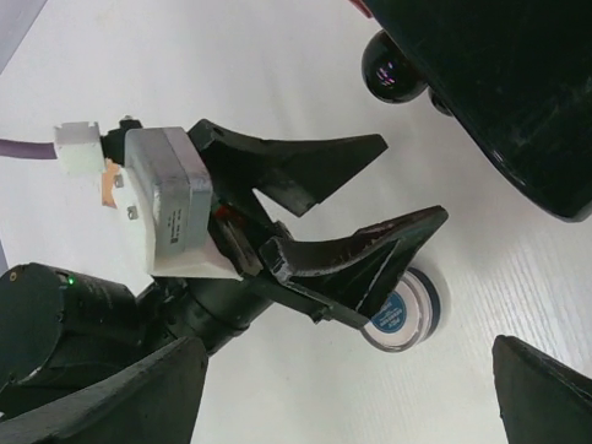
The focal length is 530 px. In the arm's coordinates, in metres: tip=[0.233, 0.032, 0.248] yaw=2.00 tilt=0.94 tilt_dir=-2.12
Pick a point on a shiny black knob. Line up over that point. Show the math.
Shiny black knob: at (394, 81)
Spot straight below the gripper: (575, 266)
Gap right in the image ≈ -0.034 m
Gap up in the image ≈ 0.089 m
Image right, in the arm's axes = (cos(yaw), sin(yaw)) = (cos(2.00), sin(2.00)) = (-0.416, 0.909)
Image up, in the arm's axes = (-sin(yaw), cos(yaw)) = (-0.909, -0.416)
Move = gap right * image right + gap up * image up = -0.034 * (-0.416, 0.909) + 0.089 * (-0.909, -0.416) = (-0.067, -0.068) m
Goal = tip + move = (0.233, 0.032) + (-0.067, -0.068) = (0.166, -0.036) m
Distance to move = sqrt((-0.067)^2 + (-0.068)^2) = 0.095 m
Lined up before the move (within 0.02 m)? 0.095 >= 0.02, so no
